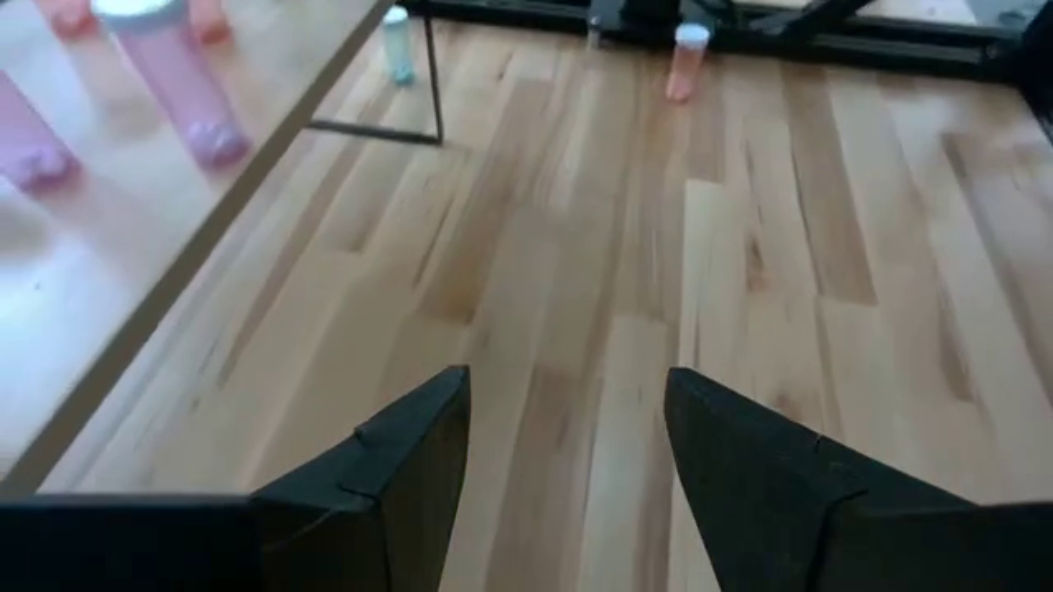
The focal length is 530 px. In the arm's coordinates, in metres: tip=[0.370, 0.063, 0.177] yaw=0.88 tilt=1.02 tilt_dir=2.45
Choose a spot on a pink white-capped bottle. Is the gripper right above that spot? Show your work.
Pink white-capped bottle: pixel (693, 33)
Where the gripper would land: (551, 582)
Error right in the picture ≈ 0.127 m
Error up in the picture ≈ 0.405 m
Picture right, in the arm's axes = (cos(yaw), sin(yaw)) = (cos(0.88), sin(0.88)) = (0.637, 0.771)
Picture up, in the arm's axes = (-sin(yaw), cos(yaw)) = (-0.771, 0.637)
Move = error right · picture right + error up · picture up = 0.127 · (0.637, 0.771) + 0.405 · (-0.771, 0.637) = (-0.231, 0.356) m
New position = tip + move = (0.370, 0.063) + (-0.231, 0.356) = (0.139, 0.419) m
Length of the move = √((-0.231)² + 0.356²) = 0.424 m
Lined up (within 0.02 m)? 0.424 ≥ 0.02, so no
